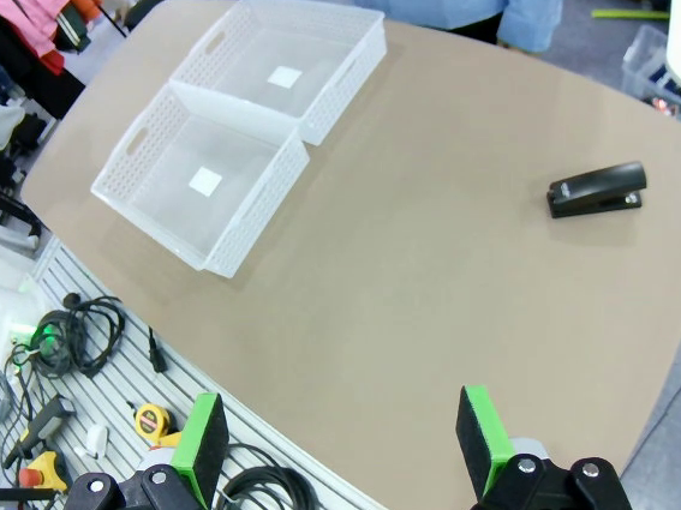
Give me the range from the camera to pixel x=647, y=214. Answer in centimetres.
Roughly 42.2 centimetres.
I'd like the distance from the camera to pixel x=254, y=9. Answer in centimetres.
Roughly 67.6 centimetres.
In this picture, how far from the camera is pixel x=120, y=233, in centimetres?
Roughly 65.0 centimetres.
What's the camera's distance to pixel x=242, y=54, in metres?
Roughly 0.708 metres.
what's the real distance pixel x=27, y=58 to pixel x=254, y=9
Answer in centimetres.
Roughly 141.6 centimetres.
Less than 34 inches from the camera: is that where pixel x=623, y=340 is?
Yep.
